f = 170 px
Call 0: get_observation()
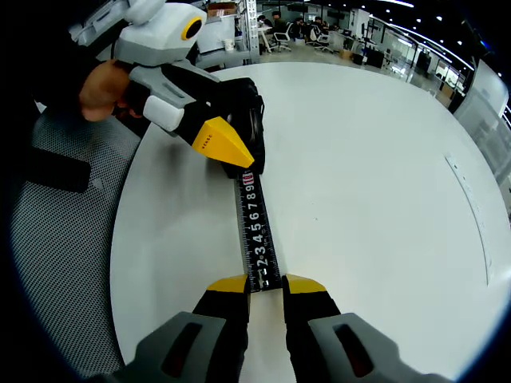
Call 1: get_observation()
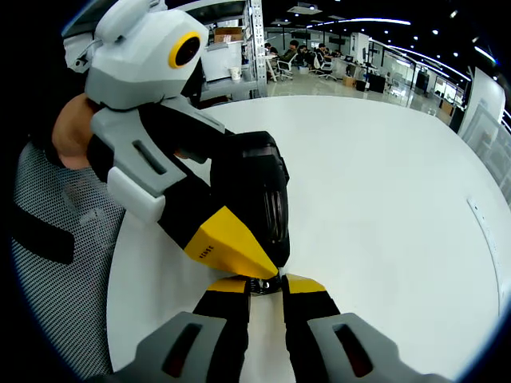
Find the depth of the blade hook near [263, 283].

11.4 centimetres.

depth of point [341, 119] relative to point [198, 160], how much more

15.7 centimetres.

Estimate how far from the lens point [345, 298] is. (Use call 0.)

11.1 centimetres.

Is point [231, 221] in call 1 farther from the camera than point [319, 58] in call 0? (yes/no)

No.

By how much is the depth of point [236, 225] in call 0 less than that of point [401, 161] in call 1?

5.5 centimetres.

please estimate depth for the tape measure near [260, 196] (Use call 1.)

8.7 centimetres.

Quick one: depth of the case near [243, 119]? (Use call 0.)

14.0 centimetres.

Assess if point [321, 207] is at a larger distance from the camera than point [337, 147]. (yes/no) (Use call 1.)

No.

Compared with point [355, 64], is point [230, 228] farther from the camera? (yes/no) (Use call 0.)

No.

